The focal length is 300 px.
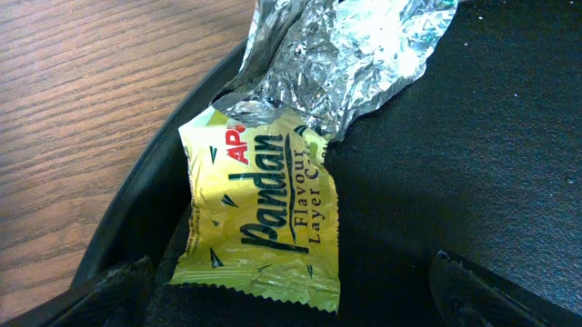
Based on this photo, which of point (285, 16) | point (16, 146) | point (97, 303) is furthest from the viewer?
point (16, 146)

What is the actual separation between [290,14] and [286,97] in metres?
0.025

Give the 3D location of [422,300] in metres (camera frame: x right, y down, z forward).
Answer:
(0.043, 0.045, 0.097)

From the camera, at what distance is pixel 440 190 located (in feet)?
0.345

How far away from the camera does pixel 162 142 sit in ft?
0.325

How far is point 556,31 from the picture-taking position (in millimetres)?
115

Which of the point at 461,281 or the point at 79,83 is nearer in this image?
the point at 461,281

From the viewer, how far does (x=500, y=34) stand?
0.118 meters

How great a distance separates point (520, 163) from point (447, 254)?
1.84 inches

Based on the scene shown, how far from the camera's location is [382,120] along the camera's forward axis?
0.376 ft

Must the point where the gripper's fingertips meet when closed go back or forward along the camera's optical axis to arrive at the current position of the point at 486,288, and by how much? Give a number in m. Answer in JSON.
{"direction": "back", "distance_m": 0.025}

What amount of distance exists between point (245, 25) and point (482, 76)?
103 millimetres

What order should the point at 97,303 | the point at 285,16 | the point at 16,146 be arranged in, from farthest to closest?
1. the point at 16,146
2. the point at 285,16
3. the point at 97,303

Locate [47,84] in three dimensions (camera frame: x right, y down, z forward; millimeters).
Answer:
(-120, -39, 142)

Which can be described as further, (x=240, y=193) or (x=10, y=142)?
(x=10, y=142)

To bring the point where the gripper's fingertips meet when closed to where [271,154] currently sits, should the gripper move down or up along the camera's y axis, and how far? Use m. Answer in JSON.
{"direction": "up", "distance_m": 0.036}

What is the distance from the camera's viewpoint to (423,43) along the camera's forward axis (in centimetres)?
10.8

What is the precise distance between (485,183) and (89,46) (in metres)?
0.186

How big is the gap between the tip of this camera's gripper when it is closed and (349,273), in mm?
22

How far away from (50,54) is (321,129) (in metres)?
0.148

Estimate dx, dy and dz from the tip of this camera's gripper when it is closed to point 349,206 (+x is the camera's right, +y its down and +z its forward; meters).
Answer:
(0.021, -0.018, 0.012)

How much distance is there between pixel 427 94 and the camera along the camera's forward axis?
0.115 m

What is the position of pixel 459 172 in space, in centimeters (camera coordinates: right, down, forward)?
(6.0, 0.3, 10.6)

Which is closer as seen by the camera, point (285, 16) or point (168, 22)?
point (285, 16)

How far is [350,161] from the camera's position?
0.112 meters

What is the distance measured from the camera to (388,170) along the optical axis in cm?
10.9

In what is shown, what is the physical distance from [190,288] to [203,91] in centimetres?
7.0
